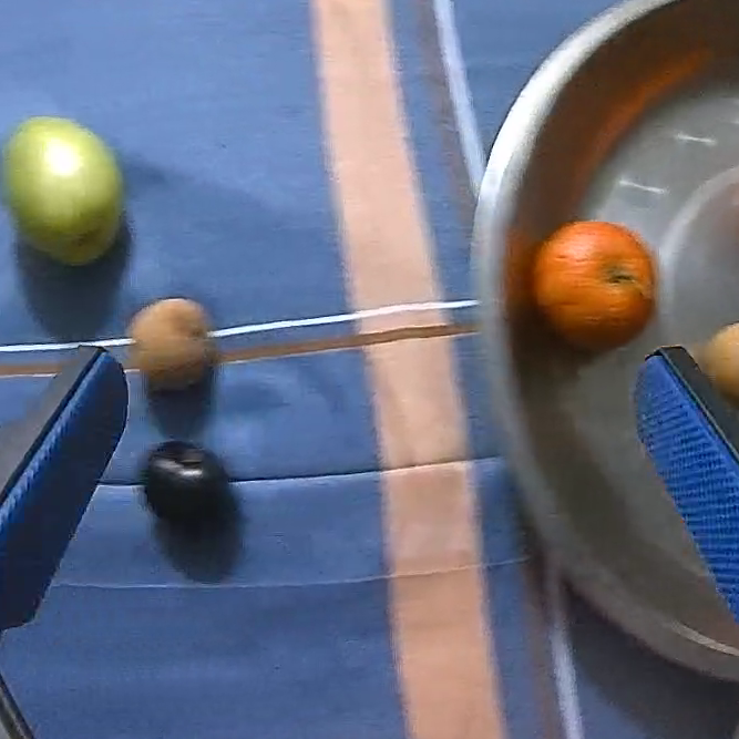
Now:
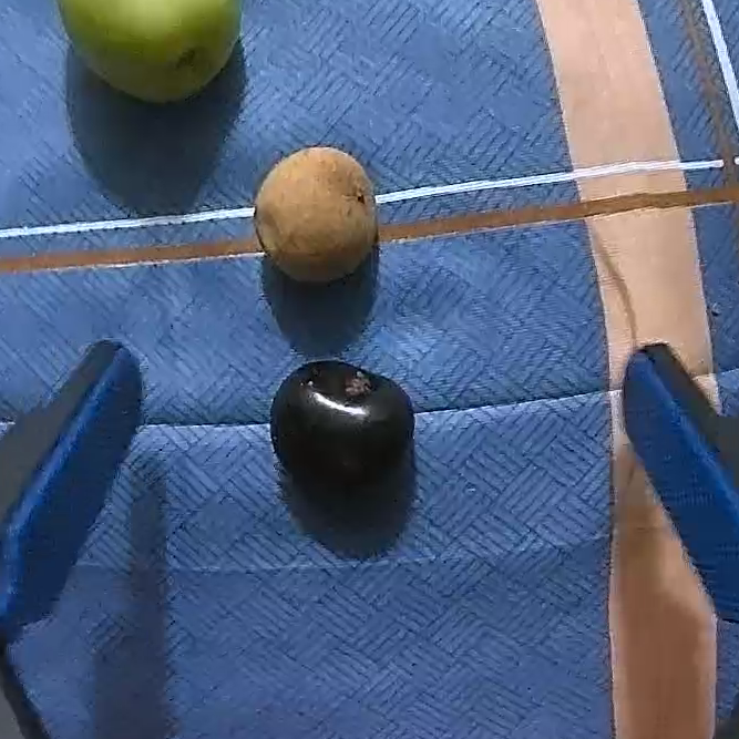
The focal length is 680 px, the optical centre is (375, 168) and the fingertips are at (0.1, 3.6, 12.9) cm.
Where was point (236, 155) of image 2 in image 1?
[125, 301]
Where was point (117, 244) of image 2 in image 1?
[47, 360]
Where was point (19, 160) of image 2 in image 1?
out of view
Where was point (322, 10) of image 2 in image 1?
[183, 198]
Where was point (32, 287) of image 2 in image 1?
out of view
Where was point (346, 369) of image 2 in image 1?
[189, 447]
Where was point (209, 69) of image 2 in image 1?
[103, 244]
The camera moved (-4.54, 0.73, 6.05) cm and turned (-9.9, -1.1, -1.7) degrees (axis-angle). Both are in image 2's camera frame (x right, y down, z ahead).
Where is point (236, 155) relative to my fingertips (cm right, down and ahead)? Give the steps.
Same point in image 1: (125, 301)
Lens distortion: too large to triangulate
Depth ≈ 14.6 cm
Right of the camera = (x - centre x) × depth / focal length = (236 - 375) × 14.6 / 680 = -3.0 cm
Down from the camera = (y - centre y) × depth / focal length = (155 - 168) × 14.6 / 680 = -0.3 cm
Offset = (right, down, depth) - fingertips = (-3.0, -0.3, 14.6) - (0.1, 3.6, 12.9) = (-3.1, -3.9, 1.7) cm
Is that point where the fingertips would close? no
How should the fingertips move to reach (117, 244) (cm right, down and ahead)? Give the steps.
Same point in image 1: (47, 360)
Lens distortion: too large to triangulate
Depth ≈ 14.2 cm
Right of the camera ≈ -5.7 cm
Down from the camera ≈ 1.7 cm
Offset = (right, down, depth) - fingertips = (-5.7, 1.7, 14.2) - (0.1, 3.6, 12.9) = (-5.8, -1.9, 1.3) cm
Is that point where the fingertips would close? no
